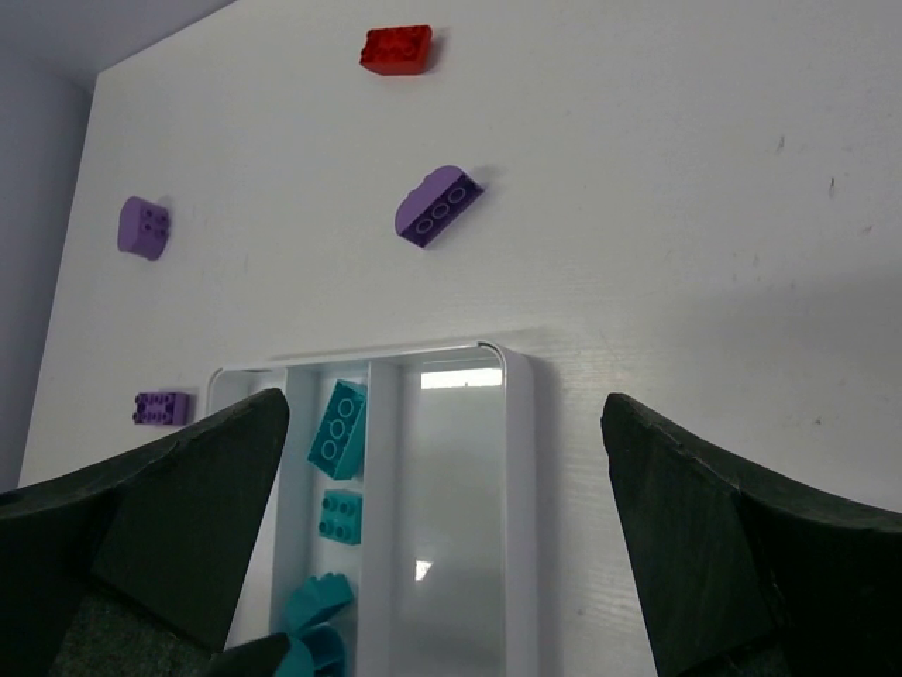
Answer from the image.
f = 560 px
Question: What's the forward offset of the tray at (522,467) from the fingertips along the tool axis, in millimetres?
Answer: Approx. 67 millimetres.

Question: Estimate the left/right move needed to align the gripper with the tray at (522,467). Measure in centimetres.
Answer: Right: 4.0 centimetres.

